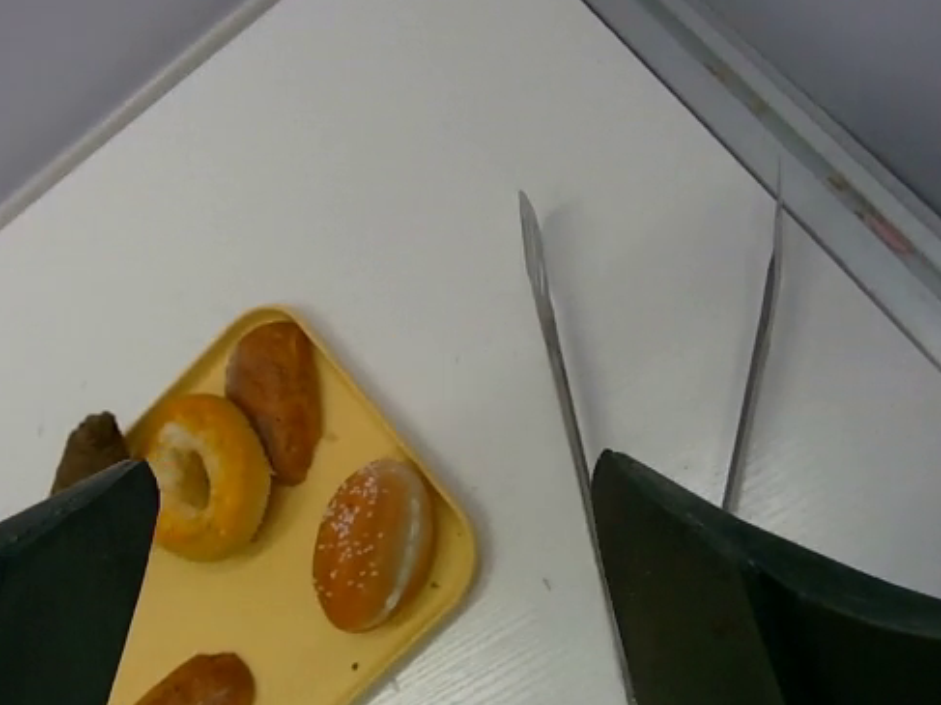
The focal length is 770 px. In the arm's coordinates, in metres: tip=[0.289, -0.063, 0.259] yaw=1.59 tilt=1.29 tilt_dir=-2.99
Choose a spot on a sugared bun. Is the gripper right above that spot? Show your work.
Sugared bun: at (377, 532)
Where the gripper would land: (603, 595)
Offset right in the image ≈ -0.092 m
Offset up in the image ≈ 0.030 m
Image right, in the arm's axes = (cos(yaw), sin(yaw)) = (cos(1.59), sin(1.59)) = (-0.019, 1.000)
Image up, in the arm's axes = (-sin(yaw), cos(yaw)) = (-1.000, -0.019)
Move = offset right · image right + offset up · image up = -0.092 · (-0.019, 1.000) + 0.030 · (-1.000, -0.019) = (-0.028, -0.093) m
Target = tip + move = (0.289, -0.063) + (-0.028, -0.093) = (0.261, -0.156) m
Distance to move = √((-0.028)² + (-0.093)²) = 0.097 m
Lined up (within 0.02 m)? 0.097 ≥ 0.02, so no
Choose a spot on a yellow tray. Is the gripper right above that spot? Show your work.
Yellow tray: at (248, 605)
Where the gripper would land: (603, 595)
Offset right in the image ≈ -0.191 m
Offset up in the image ≈ 0.005 m
Image right, in the arm's axes = (cos(yaw), sin(yaw)) = (cos(1.59), sin(1.59)) = (-0.019, 1.000)
Image up, in the arm's axes = (-sin(yaw), cos(yaw)) = (-1.000, -0.019)
Move = offset right · image right + offset up · image up = -0.191 · (-0.019, 1.000) + 0.005 · (-1.000, -0.019) = (-0.001, -0.191) m
Target = tip + move = (0.289, -0.063) + (-0.001, -0.191) = (0.288, -0.254) m
Distance to move = √((-0.001)² + (-0.191)²) = 0.191 m
Lined up (within 0.02 m)? 0.191 ≥ 0.02, so no
